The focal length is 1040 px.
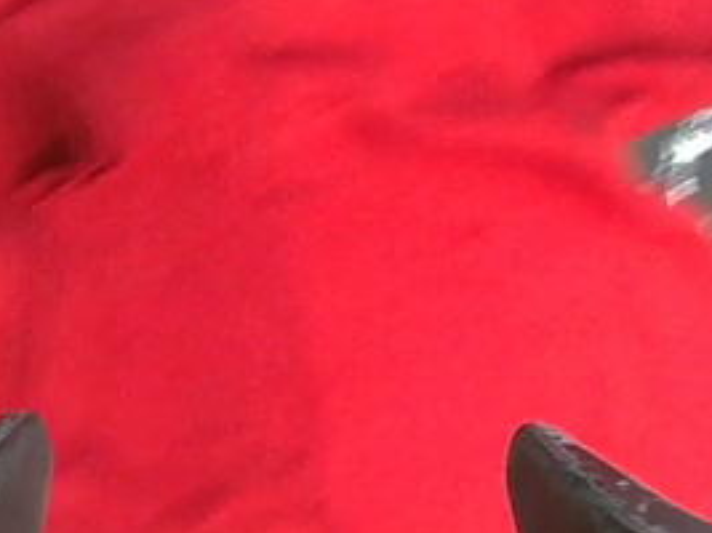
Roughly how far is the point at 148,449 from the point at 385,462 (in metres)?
0.099

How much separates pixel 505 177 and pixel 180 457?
0.169 m

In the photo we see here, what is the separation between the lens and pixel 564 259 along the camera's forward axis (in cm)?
43.7

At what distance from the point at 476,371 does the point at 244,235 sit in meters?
0.119

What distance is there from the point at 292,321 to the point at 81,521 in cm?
9.9

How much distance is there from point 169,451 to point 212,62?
12.9 centimetres

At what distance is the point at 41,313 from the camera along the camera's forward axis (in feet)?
1.030

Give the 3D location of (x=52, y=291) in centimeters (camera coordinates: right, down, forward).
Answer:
(-9.4, 0.8, 31.6)

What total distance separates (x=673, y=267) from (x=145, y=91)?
0.259m

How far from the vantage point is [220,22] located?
13.47 inches

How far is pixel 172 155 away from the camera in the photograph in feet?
1.103

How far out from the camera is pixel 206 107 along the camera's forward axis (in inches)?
13.46

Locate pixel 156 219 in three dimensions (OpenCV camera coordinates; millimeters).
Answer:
(-65, -15, 335)

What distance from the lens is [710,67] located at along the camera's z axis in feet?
1.511

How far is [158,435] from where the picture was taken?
33.9 cm

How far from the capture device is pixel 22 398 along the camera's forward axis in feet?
1.024

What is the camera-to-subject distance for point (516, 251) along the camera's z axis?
423 millimetres

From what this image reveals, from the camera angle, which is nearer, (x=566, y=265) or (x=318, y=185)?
(x=318, y=185)

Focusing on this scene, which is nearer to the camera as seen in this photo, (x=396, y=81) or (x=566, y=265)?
(x=396, y=81)

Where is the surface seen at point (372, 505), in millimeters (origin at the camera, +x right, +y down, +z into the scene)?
(6, 91, 391)
